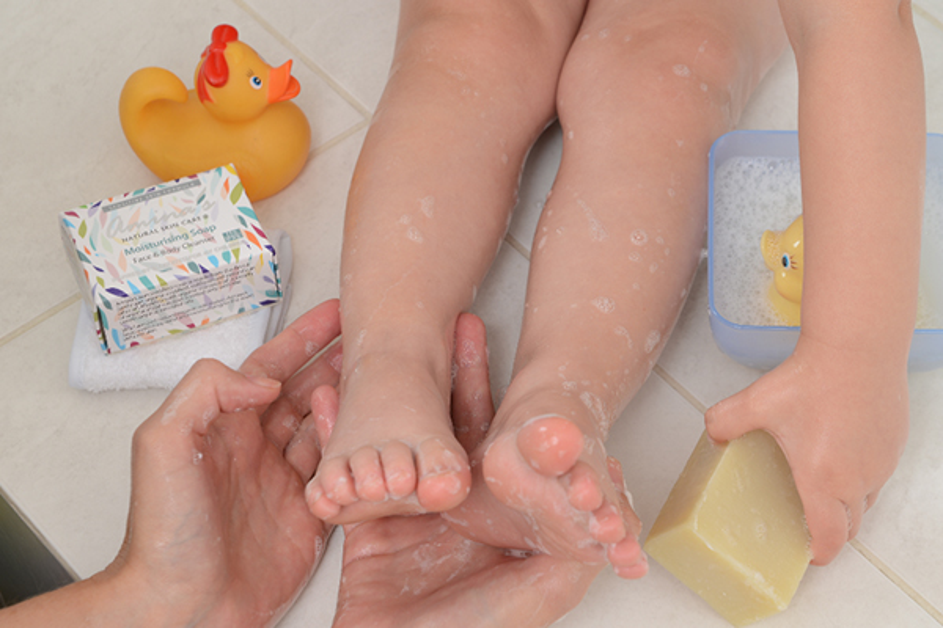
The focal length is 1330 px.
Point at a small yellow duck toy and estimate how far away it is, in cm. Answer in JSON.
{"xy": [219, 118], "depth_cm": 58.0}
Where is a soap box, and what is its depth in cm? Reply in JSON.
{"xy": [170, 258], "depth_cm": 54.4}
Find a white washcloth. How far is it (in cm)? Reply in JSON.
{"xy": [178, 347], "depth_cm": 56.3}
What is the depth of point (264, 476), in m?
0.507
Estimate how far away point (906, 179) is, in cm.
45.7
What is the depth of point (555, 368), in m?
0.482
